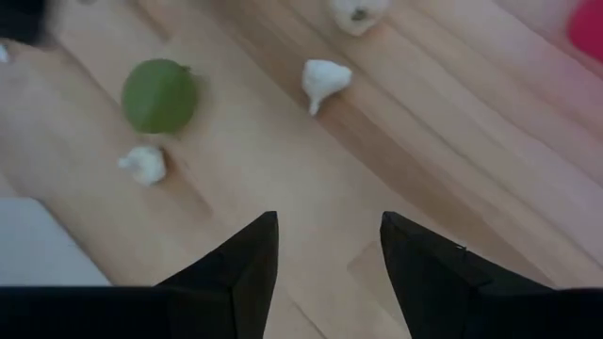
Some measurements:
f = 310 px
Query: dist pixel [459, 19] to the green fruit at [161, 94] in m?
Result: Around 0.223 m.
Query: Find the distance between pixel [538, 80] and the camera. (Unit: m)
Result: Around 0.203 m.
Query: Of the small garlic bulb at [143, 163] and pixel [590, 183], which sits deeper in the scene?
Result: The small garlic bulb at [143, 163].
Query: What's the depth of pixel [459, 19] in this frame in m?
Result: Around 0.216 m.
